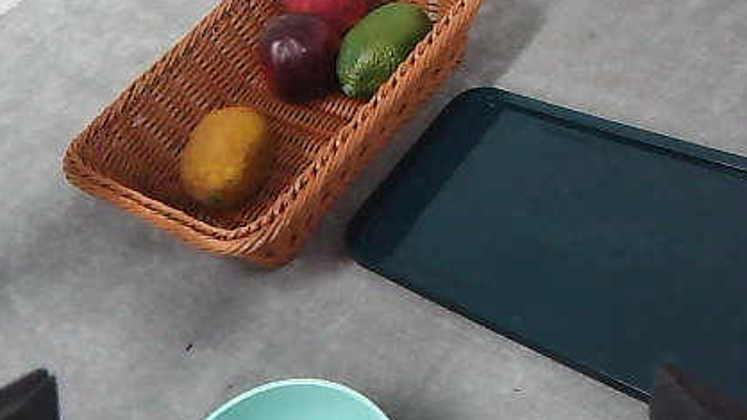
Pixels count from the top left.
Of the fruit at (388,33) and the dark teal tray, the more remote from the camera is the fruit.
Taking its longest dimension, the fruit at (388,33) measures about 7.4 cm.
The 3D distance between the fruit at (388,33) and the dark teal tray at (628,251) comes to 21.2 cm.
